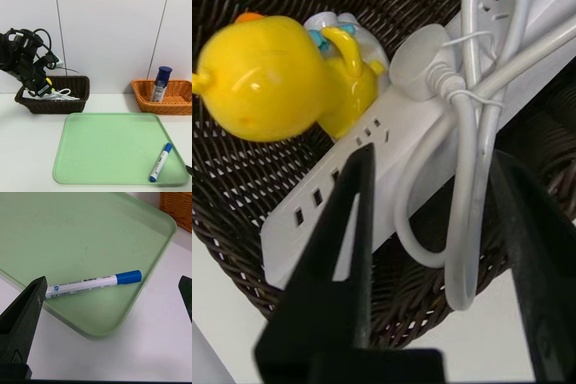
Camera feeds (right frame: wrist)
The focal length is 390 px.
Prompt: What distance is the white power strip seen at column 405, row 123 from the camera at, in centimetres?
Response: Approximately 16.7 centimetres.

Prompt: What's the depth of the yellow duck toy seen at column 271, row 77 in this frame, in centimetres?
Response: Approximately 15.7 centimetres.

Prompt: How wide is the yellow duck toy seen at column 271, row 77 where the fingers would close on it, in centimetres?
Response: Approximately 7.2 centimetres.

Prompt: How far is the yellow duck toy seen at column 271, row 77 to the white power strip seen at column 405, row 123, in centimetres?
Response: Approximately 5.8 centimetres.

